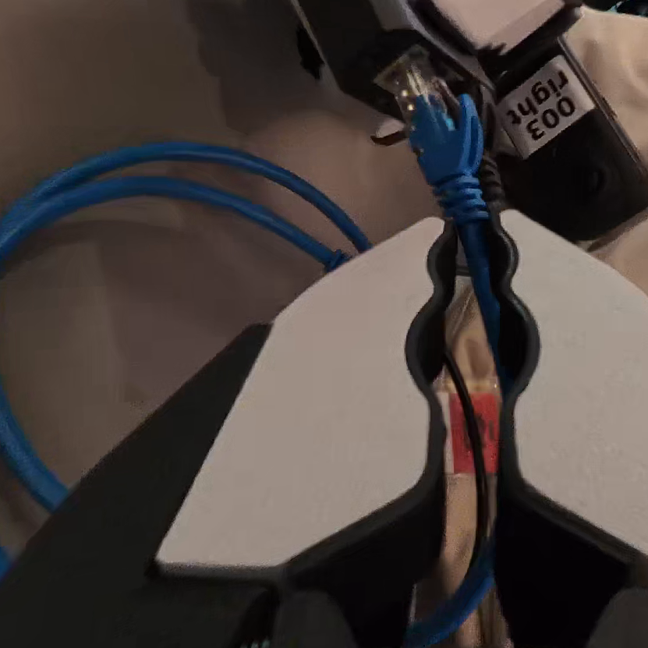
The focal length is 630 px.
In three-dimensional space, how far apart are the spot at (465, 116) and the spot at (342, 121)?

0.219 meters.

how far away is the spot at (286, 517) from the camera in this shot

0.072 meters.

Order the spot at (342, 121) and the spot at (465, 116) by distance to the camera: which is closest?

The spot at (465, 116).

Need to know how much deeper the spot at (72, 15) is than the spot at (253, 375).

0.140 meters.

